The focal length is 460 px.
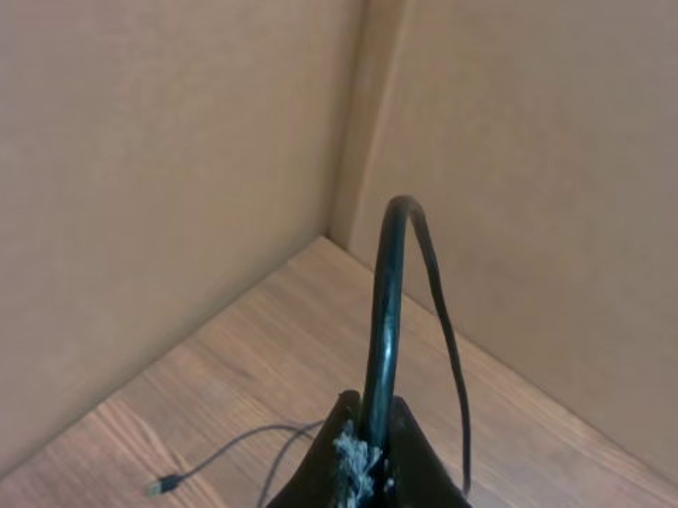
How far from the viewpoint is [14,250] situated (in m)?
0.40

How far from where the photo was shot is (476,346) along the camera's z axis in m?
0.68

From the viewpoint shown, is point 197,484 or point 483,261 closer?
point 197,484

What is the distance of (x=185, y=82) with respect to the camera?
1.389 feet

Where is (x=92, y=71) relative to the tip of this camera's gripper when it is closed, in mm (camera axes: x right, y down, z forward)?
(-190, -170, 261)

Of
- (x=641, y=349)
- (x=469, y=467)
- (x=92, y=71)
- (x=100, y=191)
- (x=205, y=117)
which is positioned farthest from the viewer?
(x=469, y=467)

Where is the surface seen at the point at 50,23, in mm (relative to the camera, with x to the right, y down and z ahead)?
(-190, -153, 319)

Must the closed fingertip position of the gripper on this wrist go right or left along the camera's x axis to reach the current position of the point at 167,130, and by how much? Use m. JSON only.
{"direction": "left", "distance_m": 0.165}

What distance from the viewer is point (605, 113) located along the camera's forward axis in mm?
400

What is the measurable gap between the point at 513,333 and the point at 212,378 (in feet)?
1.34

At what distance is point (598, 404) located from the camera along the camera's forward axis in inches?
22.88

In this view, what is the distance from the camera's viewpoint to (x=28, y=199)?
0.38 metres

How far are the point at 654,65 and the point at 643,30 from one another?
30mm

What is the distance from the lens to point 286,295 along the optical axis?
705mm

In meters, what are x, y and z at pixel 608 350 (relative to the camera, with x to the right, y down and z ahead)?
(0.327, 0.118, 0.528)

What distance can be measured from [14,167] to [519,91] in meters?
0.44

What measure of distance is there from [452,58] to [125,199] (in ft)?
1.17

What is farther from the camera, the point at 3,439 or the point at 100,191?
the point at 3,439

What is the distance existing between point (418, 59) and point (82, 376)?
0.52 meters

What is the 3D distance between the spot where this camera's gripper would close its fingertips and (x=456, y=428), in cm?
55.5

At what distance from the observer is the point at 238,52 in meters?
0.45

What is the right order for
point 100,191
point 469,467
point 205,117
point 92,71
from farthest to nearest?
point 469,467
point 205,117
point 100,191
point 92,71

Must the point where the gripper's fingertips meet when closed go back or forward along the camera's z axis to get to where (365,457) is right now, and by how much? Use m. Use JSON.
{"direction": "back", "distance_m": 0.024}

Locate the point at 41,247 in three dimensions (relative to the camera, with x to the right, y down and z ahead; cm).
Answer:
(-25.2, -0.5, 41.2)

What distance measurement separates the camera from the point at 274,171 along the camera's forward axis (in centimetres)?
59.8

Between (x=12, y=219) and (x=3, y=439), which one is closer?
(x=12, y=219)

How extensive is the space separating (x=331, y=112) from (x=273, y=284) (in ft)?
0.89
